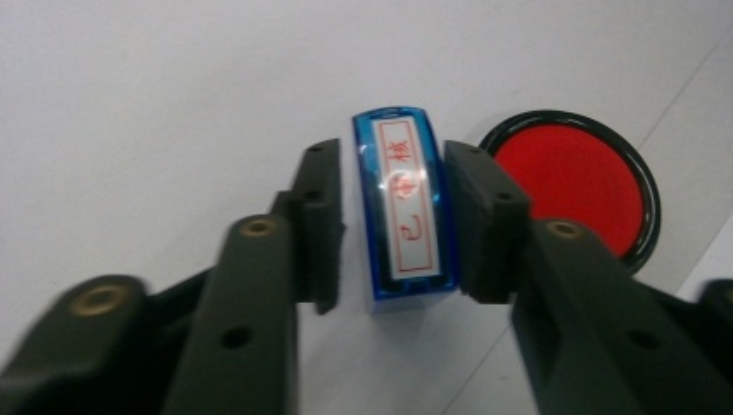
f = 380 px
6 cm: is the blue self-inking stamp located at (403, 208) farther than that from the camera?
Yes.

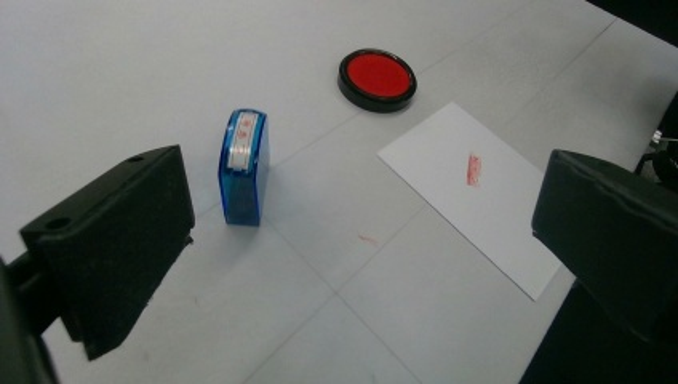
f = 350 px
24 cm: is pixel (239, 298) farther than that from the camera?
No.

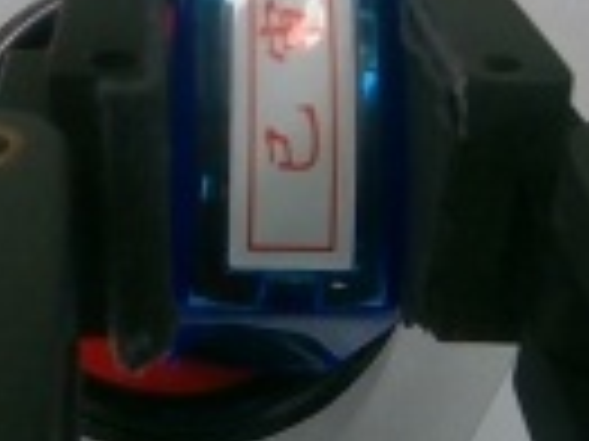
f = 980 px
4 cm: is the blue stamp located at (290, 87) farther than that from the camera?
Yes.

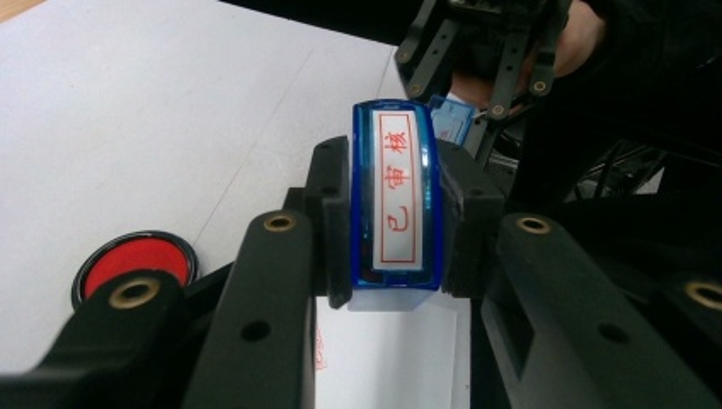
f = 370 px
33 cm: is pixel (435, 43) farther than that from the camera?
No.

